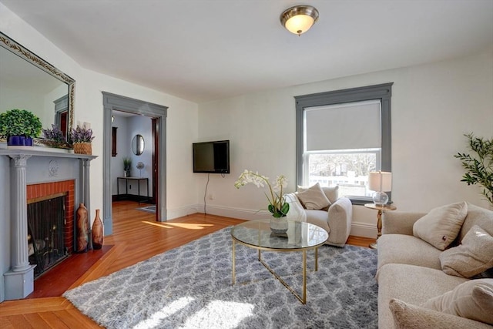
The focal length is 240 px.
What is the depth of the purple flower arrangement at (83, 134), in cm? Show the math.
Edges: (69, 136), (94, 136)
Actual span ≈ 30.5 cm
Apparent span = 94 - 69 = 25 px
Distance from the camera = focal length * actual span / apparent span = 240 * 30.5 / 25 = 292.8 cm
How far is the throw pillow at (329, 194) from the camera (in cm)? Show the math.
Edges: (332, 186), (332, 204)
Actual span ≈ 27.3 cm
Apparent span = 204 - 186 = 18 px
Distance from the camera = focal length * actual span / apparent span = 240 * 27.3 / 18 = 364.0 cm
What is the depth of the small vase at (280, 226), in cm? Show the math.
Edges: (279, 217), (279, 234)
Actual span ≈ 17.0 cm
Apparent span = 234 - 217 = 17 px
Distance from the camera = focal length * actual span / apparent span = 240 * 17.0 / 17 = 240.0 cm
